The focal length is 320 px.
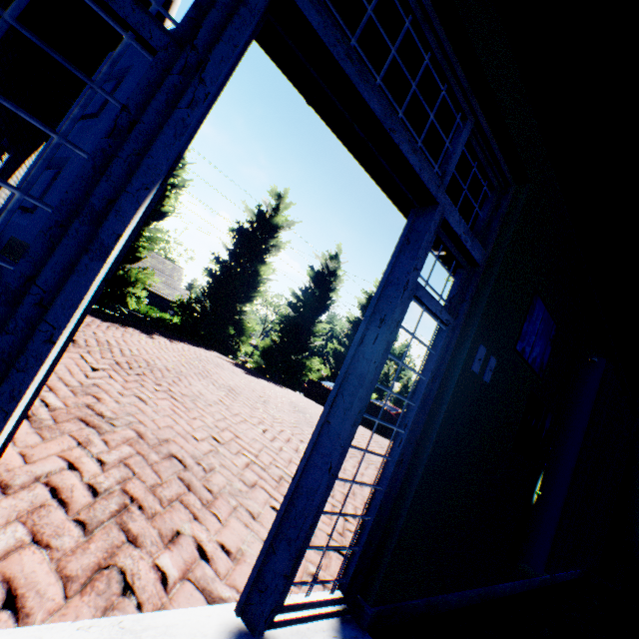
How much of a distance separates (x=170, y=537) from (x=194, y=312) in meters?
16.6

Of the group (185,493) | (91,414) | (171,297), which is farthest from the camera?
(171,297)

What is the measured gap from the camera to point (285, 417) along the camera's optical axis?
6629 mm

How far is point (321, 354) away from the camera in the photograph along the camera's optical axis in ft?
171

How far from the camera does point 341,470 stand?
4895mm

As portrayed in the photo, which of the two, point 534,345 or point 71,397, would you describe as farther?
point 71,397

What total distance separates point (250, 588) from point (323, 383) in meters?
15.1

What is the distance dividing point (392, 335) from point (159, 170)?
1241mm

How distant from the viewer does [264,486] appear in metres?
3.11

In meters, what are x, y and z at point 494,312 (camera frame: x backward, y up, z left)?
(-2.12, 0.05, -1.16)

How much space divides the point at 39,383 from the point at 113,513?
4.61 ft

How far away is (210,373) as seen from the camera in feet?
24.6

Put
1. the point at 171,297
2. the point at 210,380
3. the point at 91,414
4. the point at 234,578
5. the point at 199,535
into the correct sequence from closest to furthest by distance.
the point at 234,578
the point at 199,535
the point at 91,414
the point at 210,380
the point at 171,297

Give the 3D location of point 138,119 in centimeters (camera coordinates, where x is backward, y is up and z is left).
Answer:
(-90, 57, 51)

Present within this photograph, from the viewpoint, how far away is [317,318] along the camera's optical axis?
21.8 m

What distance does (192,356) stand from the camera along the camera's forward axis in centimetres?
864

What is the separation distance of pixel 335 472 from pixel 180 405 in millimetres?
3468

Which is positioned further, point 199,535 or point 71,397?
point 71,397

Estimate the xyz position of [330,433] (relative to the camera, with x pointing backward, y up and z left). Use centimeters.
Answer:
(-154, -55, -6)

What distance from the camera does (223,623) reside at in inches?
53.4

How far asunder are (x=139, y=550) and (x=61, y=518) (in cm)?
43

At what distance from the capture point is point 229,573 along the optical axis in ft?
5.95

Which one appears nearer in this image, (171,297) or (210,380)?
(210,380)
